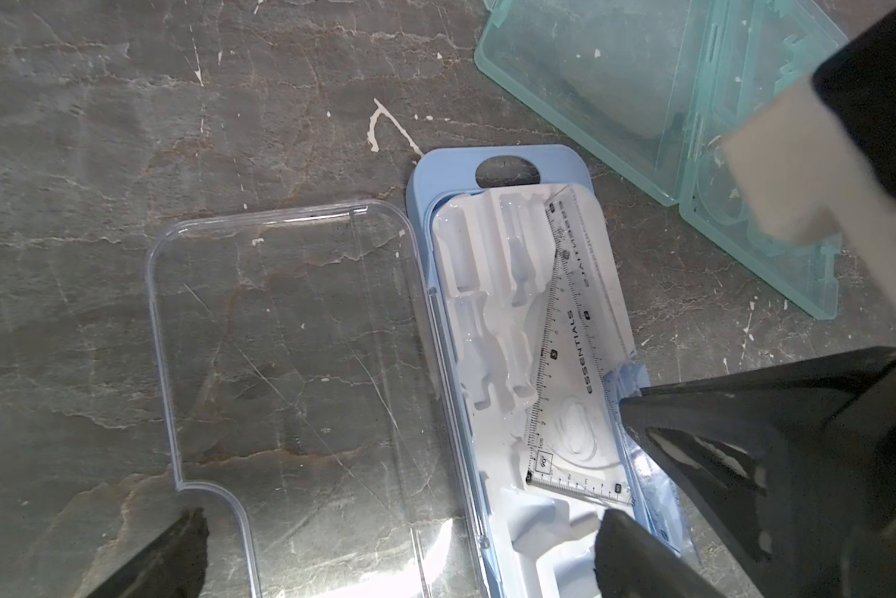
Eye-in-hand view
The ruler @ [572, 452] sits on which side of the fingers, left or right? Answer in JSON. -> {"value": "right"}
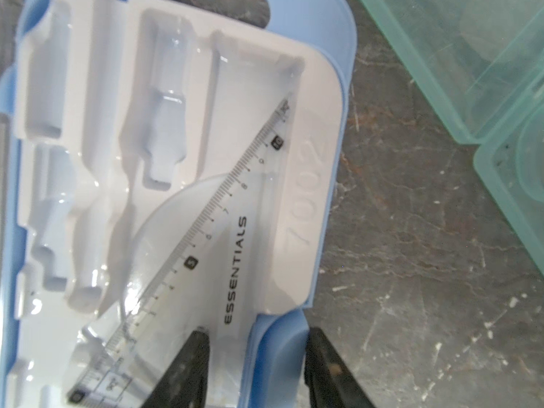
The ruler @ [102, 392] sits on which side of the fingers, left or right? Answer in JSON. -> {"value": "left"}
